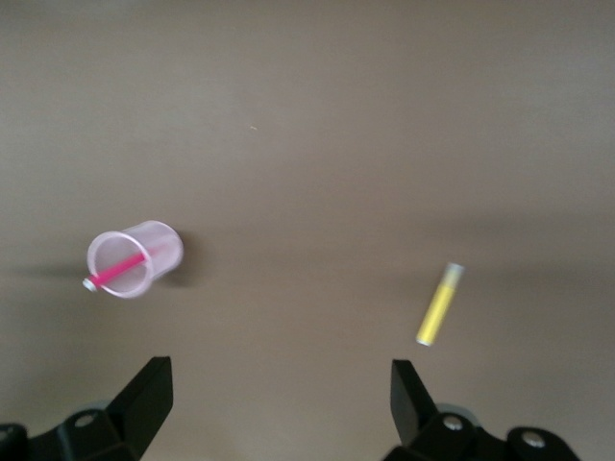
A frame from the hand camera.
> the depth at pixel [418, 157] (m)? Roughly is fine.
About 0.51 m.
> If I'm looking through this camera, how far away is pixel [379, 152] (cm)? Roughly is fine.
About 52 cm.
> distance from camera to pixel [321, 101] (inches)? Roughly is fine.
About 20 in.
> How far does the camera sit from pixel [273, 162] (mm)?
About 541 mm.
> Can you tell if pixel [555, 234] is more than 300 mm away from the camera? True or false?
True.
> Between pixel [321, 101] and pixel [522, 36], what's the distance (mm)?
About 266 mm.
